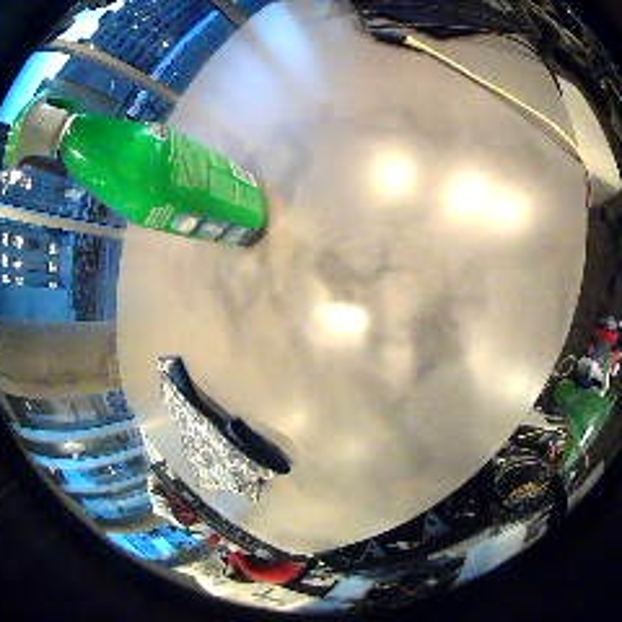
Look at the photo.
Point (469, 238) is 0.0 inches above the work surface.
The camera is 6.6 inches above the work surface.
